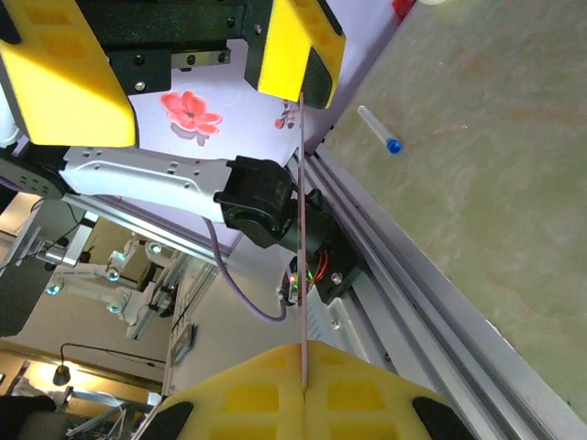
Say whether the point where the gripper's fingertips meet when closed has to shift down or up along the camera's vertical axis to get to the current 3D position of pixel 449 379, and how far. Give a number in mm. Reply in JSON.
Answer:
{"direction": "down", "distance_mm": 76}

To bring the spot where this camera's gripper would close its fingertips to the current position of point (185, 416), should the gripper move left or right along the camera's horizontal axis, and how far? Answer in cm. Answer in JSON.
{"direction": "left", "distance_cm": 2.0}

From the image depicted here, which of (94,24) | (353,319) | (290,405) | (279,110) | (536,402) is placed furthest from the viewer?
(279,110)

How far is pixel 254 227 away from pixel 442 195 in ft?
0.65

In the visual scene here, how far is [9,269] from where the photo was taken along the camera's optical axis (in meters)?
0.77

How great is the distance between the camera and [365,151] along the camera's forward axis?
0.50 metres

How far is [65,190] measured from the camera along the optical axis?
0.42m

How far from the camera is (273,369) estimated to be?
0.08 m

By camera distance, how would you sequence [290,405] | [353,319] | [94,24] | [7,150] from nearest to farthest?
[290,405], [94,24], [353,319], [7,150]

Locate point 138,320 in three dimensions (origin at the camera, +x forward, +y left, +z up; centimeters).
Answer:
(125.5, 55.5, -35.3)

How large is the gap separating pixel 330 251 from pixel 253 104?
388mm

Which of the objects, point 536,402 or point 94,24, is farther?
point 536,402

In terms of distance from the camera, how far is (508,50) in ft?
1.13

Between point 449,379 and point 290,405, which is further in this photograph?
point 449,379

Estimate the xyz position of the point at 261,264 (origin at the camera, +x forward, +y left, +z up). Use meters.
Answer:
(0.634, 0.060, -0.078)

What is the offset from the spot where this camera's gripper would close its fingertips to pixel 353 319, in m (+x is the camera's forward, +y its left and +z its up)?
(0.271, -0.057, -0.064)

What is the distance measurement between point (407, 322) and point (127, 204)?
63.2cm

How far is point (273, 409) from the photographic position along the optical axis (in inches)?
2.46

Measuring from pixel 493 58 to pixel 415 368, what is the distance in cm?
31.0

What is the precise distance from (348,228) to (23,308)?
2.851ft

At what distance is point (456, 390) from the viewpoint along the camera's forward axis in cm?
24.3

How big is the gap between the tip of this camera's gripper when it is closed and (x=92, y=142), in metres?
0.10

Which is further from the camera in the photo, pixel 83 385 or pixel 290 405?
pixel 83 385

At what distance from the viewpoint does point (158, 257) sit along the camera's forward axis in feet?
4.06

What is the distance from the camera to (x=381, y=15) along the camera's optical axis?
663 mm

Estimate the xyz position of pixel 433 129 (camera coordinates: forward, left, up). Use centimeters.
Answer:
(38.9, -15.0, 10.0)

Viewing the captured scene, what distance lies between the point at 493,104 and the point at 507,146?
0.06 meters
